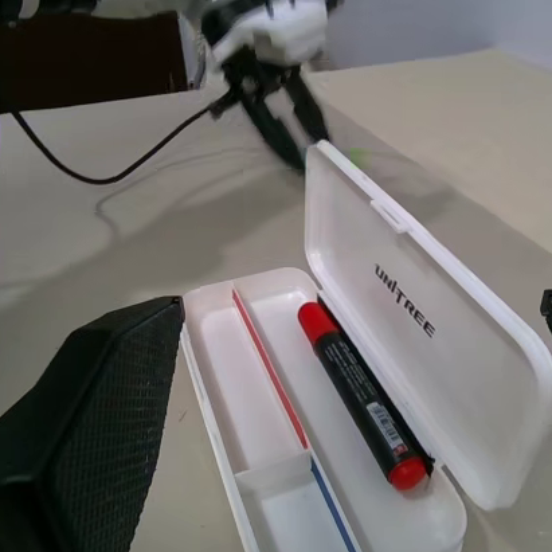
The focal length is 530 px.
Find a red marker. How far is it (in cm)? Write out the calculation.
Pixel: (363, 395)
Endpoints: (346, 405), (379, 383)
Size in the image = √((379 - 346)² + (405 - 383)²) = 40 px
Actual size ≈ 2.0 cm
Distance from the camera = focal length · actual size / size in the image = 530 · 2.0 / 40 = 26.5 cm
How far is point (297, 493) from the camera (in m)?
0.231
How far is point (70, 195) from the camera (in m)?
0.464
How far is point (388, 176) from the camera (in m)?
0.509
